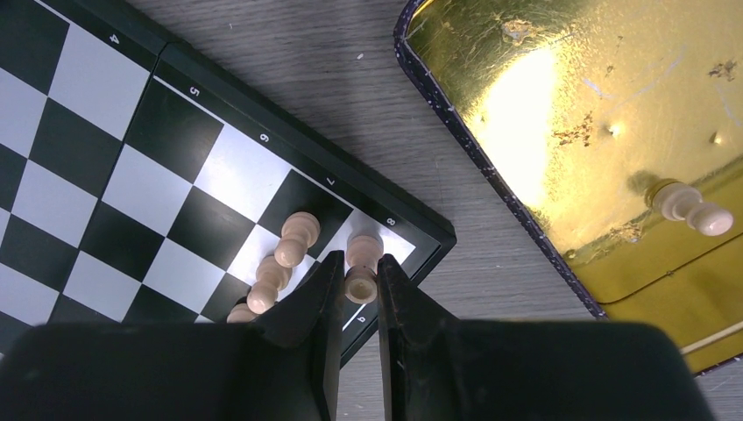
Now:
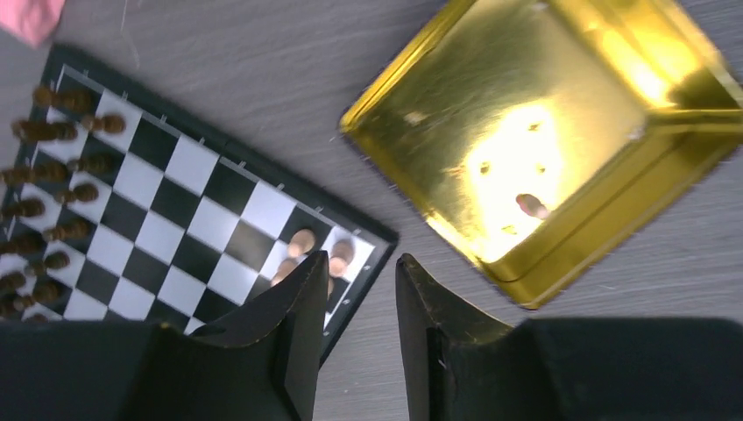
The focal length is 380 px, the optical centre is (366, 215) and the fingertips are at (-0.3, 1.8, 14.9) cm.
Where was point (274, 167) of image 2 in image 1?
[253, 100]
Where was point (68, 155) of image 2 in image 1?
out of view
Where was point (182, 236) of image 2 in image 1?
[95, 205]
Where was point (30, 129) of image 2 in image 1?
out of view
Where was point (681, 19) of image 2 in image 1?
out of view
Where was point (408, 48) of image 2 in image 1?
out of view
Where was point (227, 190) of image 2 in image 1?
[169, 136]
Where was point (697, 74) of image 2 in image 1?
out of view
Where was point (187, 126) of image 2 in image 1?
[84, 9]
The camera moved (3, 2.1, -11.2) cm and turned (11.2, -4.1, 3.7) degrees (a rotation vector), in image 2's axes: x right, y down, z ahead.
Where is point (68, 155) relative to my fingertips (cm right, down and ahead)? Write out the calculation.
Same point in image 1: out of view, so can't triangulate
Depth by eye ≈ 28.0 cm
Right of the camera ≈ -22.3 cm
Down from the camera ≈ -4.4 cm
From the fingertips = (right, down, depth) - fingertips = (-22.3, -4.4, 28.0) - (-0.3, 1.8, 14.9) = (-22.0, -6.2, 13.1) cm
Between the fingers? no
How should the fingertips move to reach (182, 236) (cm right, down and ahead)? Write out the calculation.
Same point in image 1: (95, 205)
Lens distortion: small
With the camera's turn undone = (95, 205) rotated by (-11.2, 4.1, -3.7) degrees = (132, 295)
Parallax in y = 295 - 236 = 59 px
Pixels from centre = 295 - 215 = 80 px
Depth = (focal length × move down - pixels from centre × move ahead) / parallax = (380 × 2.1 - 80 × (-11.2)) / 59 = (798 - (-896)) / 59 = 1694 / 59 = 28.7 cm
Right of the camera ≈ -14.0 cm
Down from the camera ≈ 1.6 cm
From the fingertips = (right, down, depth) - fingertips = (-14.0, 1.6, 28.7) - (-0.3, 1.8, 14.9) = (-13.7, -0.2, 13.8) cm
Between the fingers? no
